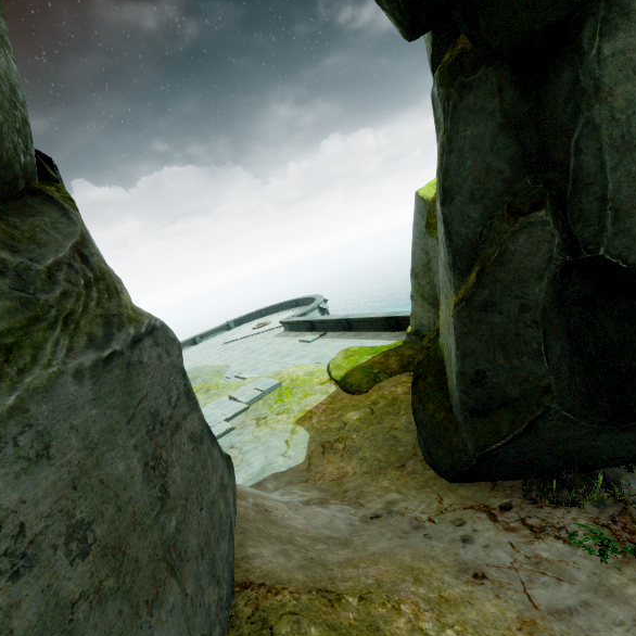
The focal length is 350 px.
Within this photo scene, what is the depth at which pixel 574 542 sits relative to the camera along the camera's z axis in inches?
156

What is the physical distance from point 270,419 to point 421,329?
613 centimetres

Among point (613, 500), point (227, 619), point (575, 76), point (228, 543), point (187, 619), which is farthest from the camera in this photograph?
point (613, 500)

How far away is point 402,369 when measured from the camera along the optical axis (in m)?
11.3

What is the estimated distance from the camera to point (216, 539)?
2491 mm

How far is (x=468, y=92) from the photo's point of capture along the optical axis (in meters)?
4.79

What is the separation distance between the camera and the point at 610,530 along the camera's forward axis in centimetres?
425

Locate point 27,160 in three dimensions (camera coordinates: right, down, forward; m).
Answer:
(-1.66, -0.90, 1.98)

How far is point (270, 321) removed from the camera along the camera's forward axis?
3124cm

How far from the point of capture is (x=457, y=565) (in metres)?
4.00

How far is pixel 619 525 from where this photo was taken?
169 inches

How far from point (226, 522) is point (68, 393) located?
6.06 feet

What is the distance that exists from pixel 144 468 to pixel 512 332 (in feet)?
15.8

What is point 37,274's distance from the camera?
5.41ft

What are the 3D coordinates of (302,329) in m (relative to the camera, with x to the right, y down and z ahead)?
(-1.07, 0.78, 24.36)

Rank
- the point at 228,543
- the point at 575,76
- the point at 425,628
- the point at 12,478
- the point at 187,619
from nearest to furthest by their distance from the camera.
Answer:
the point at 12,478 → the point at 187,619 → the point at 228,543 → the point at 425,628 → the point at 575,76

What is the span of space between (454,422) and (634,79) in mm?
5088

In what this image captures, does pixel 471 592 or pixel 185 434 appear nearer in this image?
pixel 185 434

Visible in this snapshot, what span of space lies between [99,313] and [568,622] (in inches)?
178

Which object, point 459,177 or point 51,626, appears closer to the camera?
point 51,626

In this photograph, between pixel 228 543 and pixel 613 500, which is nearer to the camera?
pixel 228 543

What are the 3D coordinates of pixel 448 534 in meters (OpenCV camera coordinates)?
(1.75, 2.88, 4.69)

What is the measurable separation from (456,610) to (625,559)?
212cm
